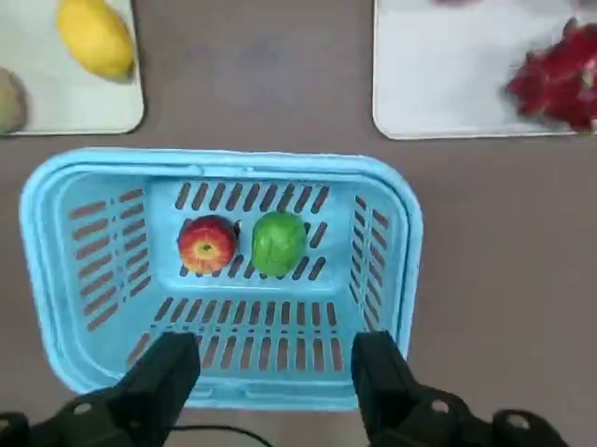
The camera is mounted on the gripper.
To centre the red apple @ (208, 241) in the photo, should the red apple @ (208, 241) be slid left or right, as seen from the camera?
Right.
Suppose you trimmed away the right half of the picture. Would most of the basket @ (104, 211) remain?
Yes.
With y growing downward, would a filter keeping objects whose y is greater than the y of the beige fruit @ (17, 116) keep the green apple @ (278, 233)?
Yes.
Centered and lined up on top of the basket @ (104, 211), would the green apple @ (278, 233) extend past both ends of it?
No.
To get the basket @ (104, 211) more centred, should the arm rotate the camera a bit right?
No.
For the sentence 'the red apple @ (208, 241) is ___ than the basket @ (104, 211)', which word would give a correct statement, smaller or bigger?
Smaller.
